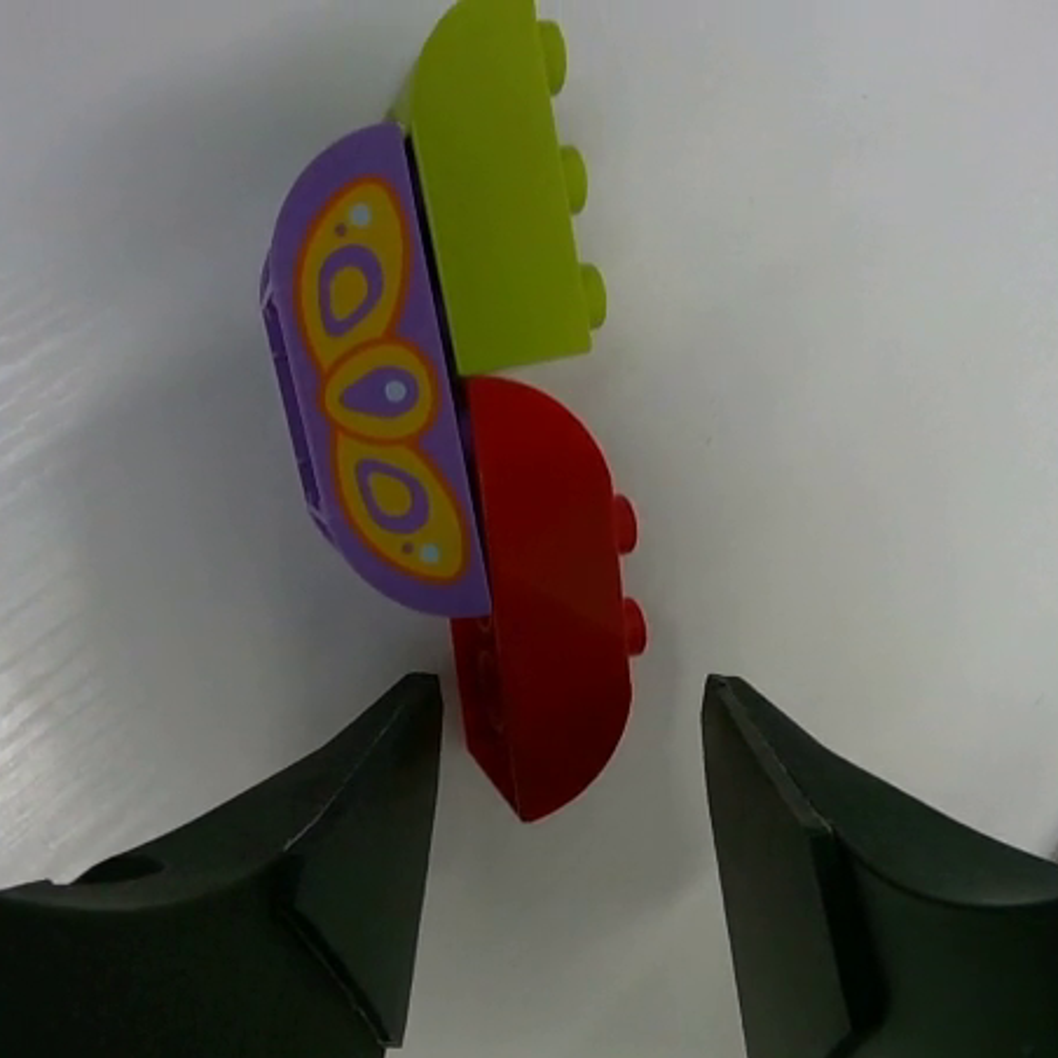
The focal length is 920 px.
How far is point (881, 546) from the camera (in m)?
0.183
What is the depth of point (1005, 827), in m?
0.207
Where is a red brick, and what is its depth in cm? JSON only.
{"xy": [551, 633], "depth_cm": 12.7}
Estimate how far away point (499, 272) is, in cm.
11.5
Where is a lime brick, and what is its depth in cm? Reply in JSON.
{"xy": [499, 200], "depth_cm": 11.4}
